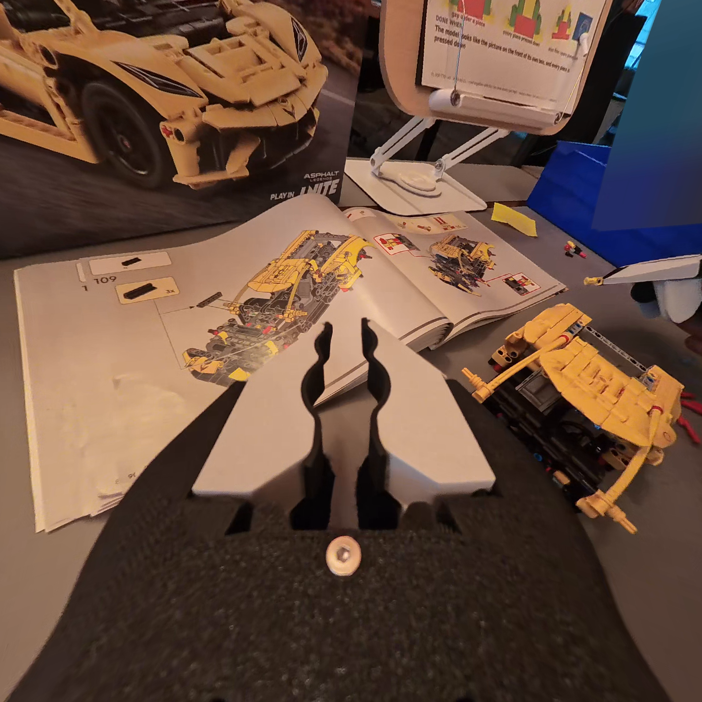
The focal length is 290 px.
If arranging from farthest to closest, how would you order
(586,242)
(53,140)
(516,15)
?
(586,242) > (516,15) > (53,140)

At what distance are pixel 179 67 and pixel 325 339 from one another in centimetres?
23.5

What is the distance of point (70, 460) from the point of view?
148mm

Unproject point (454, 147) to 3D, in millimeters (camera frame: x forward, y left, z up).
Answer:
(3051, -1070, 2111)

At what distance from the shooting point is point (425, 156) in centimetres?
223.9

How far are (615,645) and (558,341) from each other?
192mm

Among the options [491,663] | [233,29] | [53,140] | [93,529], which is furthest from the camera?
[233,29]

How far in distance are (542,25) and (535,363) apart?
15.51 inches

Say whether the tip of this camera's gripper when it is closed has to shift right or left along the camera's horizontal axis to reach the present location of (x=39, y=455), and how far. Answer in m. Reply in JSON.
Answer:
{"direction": "left", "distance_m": 0.156}

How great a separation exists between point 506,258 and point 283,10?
0.34 m

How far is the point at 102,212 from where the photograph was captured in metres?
0.23

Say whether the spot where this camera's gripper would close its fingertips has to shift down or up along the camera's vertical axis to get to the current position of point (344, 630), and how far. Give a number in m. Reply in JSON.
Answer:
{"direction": "down", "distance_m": 0.054}

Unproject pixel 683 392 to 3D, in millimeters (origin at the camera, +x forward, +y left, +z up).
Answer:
(299, -337, -42)

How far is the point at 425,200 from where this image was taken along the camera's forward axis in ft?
1.50

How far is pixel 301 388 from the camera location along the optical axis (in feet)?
0.30

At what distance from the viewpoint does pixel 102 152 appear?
20.7 centimetres

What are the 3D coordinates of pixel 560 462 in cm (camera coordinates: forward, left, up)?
(17.1, -12.2, -6.5)

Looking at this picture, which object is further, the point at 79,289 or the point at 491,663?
the point at 79,289

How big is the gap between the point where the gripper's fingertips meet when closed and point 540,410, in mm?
147

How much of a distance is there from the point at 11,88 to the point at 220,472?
0.26 meters

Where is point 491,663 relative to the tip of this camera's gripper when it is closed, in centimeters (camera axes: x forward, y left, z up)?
(-11.3, -1.9, -5.6)

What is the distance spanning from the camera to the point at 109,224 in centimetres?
23.8

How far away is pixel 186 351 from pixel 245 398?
5.52 inches

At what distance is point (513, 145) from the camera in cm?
322.1

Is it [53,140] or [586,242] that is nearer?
[53,140]

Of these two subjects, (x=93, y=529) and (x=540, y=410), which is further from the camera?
(x=540, y=410)

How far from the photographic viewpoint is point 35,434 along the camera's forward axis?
153mm
